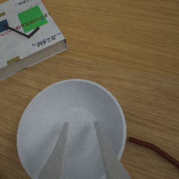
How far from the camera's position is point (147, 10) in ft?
0.944

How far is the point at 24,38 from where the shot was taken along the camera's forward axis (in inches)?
10.02

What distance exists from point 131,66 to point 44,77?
0.471 ft

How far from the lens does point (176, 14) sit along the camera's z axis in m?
0.273

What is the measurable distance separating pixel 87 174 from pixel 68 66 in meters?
0.164

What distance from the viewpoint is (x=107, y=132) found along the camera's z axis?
0.564 ft

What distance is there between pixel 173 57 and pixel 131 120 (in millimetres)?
127

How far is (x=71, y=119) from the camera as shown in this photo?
0.192 meters

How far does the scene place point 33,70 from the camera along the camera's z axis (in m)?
0.247

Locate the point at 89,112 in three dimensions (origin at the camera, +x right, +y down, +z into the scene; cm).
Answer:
(0.0, 3.2, 19.4)

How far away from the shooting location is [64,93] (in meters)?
0.195

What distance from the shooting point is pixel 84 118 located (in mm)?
191

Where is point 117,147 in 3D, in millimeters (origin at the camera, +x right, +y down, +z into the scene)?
(29, 60, 149)

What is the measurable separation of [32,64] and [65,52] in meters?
0.064

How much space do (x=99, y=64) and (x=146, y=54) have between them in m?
0.079

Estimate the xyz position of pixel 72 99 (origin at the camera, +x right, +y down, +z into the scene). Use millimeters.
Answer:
(-25, 15, 199)

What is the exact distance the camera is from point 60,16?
0.316 m
